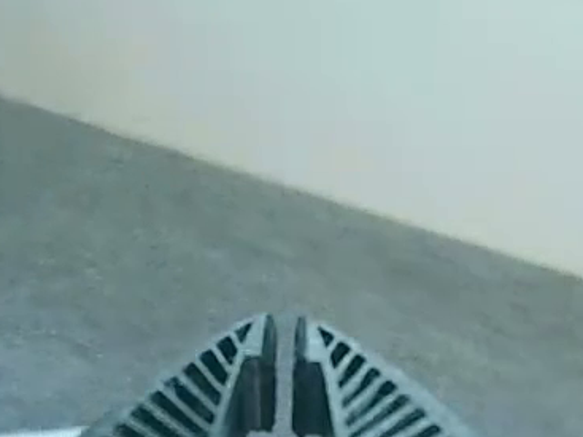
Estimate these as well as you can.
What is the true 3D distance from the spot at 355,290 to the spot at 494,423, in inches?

4.8 in

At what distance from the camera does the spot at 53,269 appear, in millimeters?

438 mm

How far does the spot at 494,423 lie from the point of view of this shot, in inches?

15.2 in

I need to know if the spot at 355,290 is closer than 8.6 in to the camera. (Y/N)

N

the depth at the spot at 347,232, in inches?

20.6 in

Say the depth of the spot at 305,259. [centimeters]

48.6 cm

